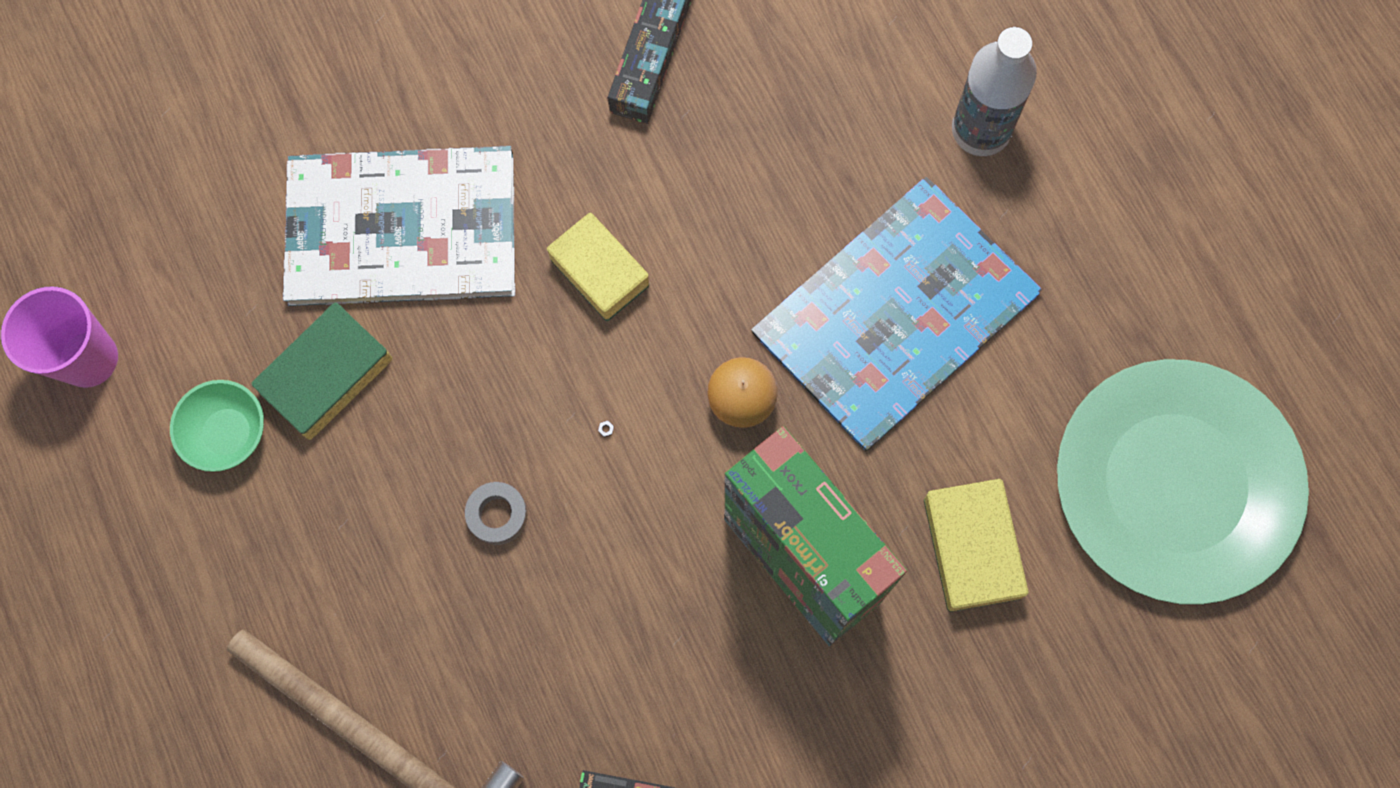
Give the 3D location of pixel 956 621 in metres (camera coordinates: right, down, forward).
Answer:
(0.241, 0.214, 1.433)

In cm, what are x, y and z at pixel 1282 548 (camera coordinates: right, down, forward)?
(54.5, 14.5, 142.6)

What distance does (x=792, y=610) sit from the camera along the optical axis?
1438 mm

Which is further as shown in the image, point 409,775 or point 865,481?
point 865,481

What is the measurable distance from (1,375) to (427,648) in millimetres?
511

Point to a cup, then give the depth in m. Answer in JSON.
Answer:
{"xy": [58, 337], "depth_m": 1.496}

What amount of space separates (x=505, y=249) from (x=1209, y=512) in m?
0.729

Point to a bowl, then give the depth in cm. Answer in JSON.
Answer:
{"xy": [216, 425], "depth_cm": 148.8}

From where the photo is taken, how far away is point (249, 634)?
1.423m

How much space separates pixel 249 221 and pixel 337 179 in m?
0.101

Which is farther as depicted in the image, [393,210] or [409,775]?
[393,210]

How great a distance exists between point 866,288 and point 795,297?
0.071 metres

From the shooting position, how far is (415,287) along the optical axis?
4.944ft

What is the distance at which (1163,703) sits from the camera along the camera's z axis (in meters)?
1.411

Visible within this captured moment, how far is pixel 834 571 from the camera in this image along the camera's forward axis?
4.022ft

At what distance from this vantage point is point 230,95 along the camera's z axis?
1.583m

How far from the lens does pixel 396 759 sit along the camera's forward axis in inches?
54.46

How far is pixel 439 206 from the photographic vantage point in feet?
5.015
